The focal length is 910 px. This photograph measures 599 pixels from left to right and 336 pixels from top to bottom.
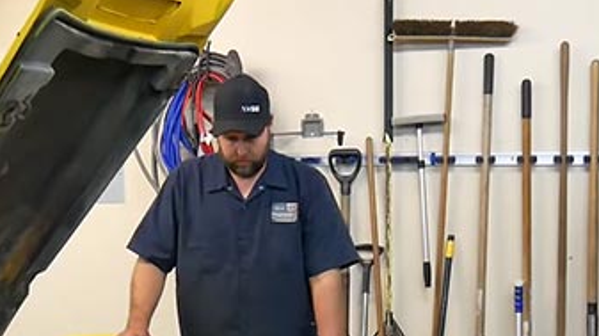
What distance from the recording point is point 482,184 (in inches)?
158

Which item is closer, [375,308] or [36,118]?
[36,118]

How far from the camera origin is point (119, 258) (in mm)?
4247

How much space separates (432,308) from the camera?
13.4ft

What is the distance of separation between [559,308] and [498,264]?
313mm

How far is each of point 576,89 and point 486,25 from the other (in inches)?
18.8

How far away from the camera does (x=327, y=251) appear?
9.36 ft

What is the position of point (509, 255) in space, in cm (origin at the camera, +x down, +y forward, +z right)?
(38, 407, 91)

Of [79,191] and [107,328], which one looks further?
[107,328]

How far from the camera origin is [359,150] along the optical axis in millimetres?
4085

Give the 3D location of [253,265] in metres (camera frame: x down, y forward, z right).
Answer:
(0.31, 2.87, -0.15)

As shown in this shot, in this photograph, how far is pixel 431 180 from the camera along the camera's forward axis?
13.4ft

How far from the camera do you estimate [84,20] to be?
125 centimetres

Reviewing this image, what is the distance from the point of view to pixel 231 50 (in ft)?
13.5

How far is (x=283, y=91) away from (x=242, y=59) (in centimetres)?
24

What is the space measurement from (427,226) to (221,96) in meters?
1.61

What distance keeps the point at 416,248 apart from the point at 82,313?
1.60m

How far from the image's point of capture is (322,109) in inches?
162

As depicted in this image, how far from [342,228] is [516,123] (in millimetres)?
1454

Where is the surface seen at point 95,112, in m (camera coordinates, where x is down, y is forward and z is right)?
(-0.09, 1.54, -0.35)
